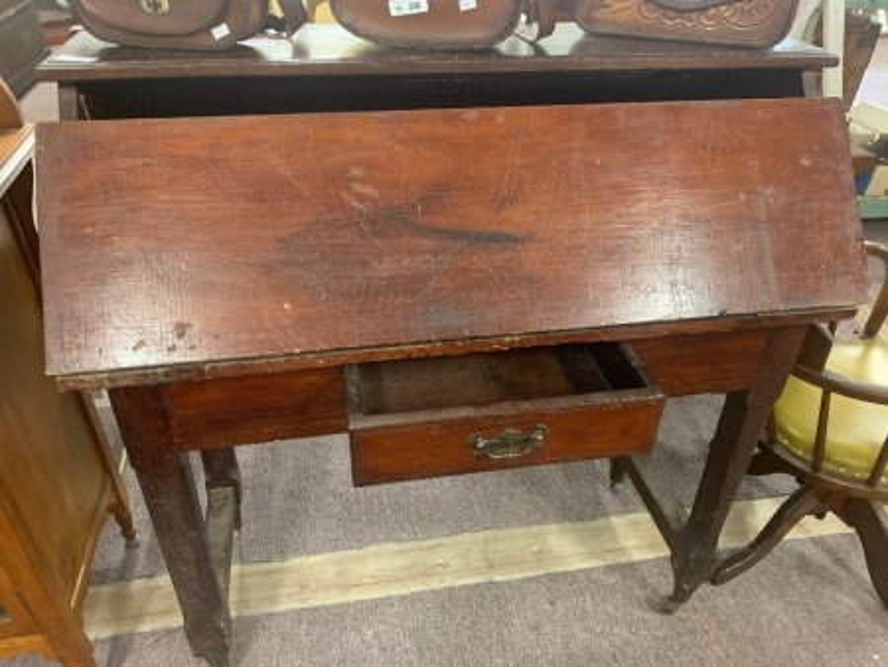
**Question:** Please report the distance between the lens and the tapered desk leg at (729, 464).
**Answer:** 147 centimetres.

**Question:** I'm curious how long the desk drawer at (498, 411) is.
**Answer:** 39 centimetres.

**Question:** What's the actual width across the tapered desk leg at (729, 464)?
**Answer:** 6 centimetres.

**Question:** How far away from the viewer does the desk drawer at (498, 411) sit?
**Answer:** 120 centimetres.

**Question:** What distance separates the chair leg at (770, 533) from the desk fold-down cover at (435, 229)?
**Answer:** 87 centimetres.

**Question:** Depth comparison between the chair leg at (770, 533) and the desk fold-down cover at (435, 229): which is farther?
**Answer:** The chair leg.

